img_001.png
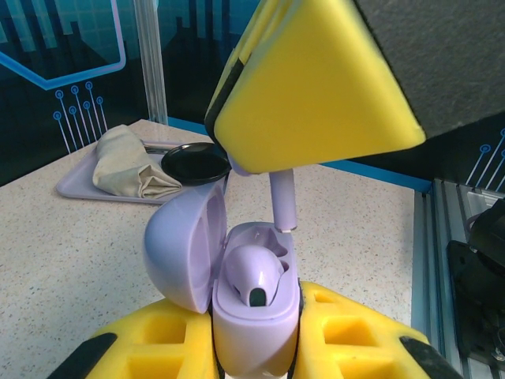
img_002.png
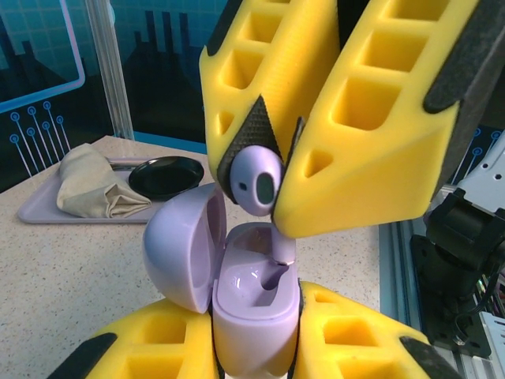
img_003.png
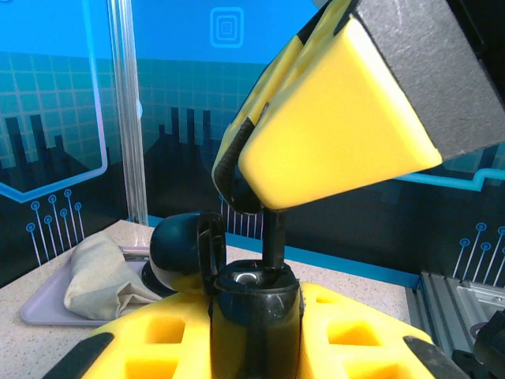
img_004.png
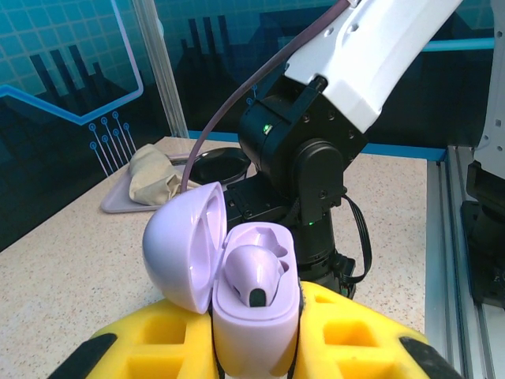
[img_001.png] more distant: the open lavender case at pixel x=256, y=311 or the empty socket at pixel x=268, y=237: the empty socket
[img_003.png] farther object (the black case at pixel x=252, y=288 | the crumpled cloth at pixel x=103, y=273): the crumpled cloth
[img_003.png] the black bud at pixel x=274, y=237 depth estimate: 3.1 in
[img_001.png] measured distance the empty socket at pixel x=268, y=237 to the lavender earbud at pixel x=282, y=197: 0.5 in
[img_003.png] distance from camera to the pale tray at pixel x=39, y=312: 19.6 in
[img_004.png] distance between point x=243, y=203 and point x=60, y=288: 16.2 in
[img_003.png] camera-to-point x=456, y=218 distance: 23.8 in
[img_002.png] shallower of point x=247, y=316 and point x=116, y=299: point x=247, y=316
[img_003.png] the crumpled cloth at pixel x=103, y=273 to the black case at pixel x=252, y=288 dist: 22.9 in
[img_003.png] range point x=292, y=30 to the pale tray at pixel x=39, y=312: 26.5 in
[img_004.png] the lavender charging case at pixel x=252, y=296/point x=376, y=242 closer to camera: the lavender charging case at pixel x=252, y=296
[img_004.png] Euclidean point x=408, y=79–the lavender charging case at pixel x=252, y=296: 27.7 in
